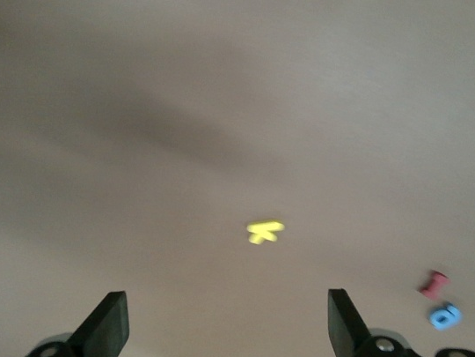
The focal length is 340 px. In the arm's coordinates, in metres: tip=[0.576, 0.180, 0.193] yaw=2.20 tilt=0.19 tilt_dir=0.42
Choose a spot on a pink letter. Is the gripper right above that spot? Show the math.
Pink letter: pixel (434, 284)
Where the gripper would land: (245, 172)
Gap right in the image ≈ 0.217 m
Gap up in the image ≈ -0.138 m
Image right, in the arm's axes = (cos(yaw), sin(yaw)) = (cos(2.20), sin(2.20)) = (-0.589, 0.808)
Image up, in the arm's axes = (-sin(yaw), cos(yaw)) = (-0.808, -0.589)
Move = gap right × image right + gap up × image up = 0.217 × (-0.589, 0.808) + (-0.138) × (-0.808, -0.589) = (-0.016, 0.257) m
Goal = tip + move = (0.576, 0.180) + (-0.016, 0.257) = (0.560, 0.437) m
Distance to move = √((-0.016)² + 0.257²) = 0.257 m
Lined up (within 0.02 m)? 0.257 ≥ 0.02, so no
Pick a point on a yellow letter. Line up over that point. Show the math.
Yellow letter: pixel (265, 233)
Where the gripper would land: (245, 172)
Gap right in the image ≈ 0.021 m
Gap up in the image ≈ -0.068 m
Image right, in the arm's axes = (cos(yaw), sin(yaw)) = (cos(2.20), sin(2.20)) = (-0.589, 0.808)
Image up, in the arm's axes = (-sin(yaw), cos(yaw)) = (-0.808, -0.589)
Move = gap right × image right + gap up × image up = 0.021 × (-0.589, 0.808) + (-0.068) × (-0.808, -0.589) = (0.043, 0.057) m
Goal = tip + move = (0.576, 0.180) + (0.043, 0.057) = (0.619, 0.237) m
Distance to move = √(0.043² + 0.057²) = 0.071 m
Lined up before the move (within 0.02 m)? 0.071 ≥ 0.02, so no
